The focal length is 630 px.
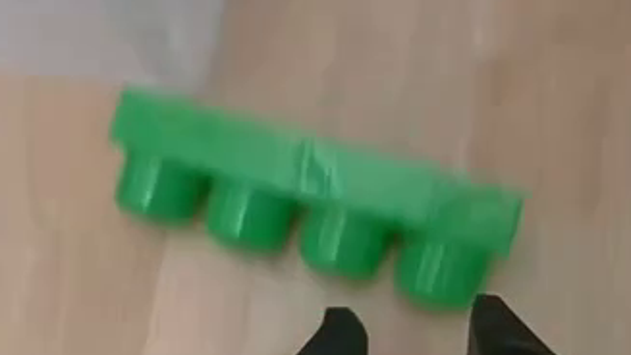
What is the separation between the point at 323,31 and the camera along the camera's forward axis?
0.234 metres

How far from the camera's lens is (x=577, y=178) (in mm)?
210

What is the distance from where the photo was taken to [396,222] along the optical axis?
185mm

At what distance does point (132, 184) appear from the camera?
0.650 feet

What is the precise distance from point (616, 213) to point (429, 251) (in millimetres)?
69

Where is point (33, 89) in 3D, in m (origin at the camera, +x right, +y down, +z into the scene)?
(-0.108, -0.033, 0.239)

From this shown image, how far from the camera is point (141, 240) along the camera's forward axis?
219 mm

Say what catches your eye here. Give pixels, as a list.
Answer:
- four-stud green brick (309, 207)

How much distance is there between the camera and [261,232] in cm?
19.4

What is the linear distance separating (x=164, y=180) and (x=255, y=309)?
0.053m

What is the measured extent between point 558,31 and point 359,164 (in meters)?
0.094

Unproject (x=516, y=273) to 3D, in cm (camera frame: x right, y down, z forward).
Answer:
(6.5, 3.1, 20.4)

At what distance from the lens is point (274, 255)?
21.3cm

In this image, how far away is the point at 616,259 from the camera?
0.202 metres

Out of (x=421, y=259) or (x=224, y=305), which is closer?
(x=421, y=259)

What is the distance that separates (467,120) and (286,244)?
7.5cm

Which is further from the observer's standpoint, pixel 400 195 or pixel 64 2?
pixel 64 2
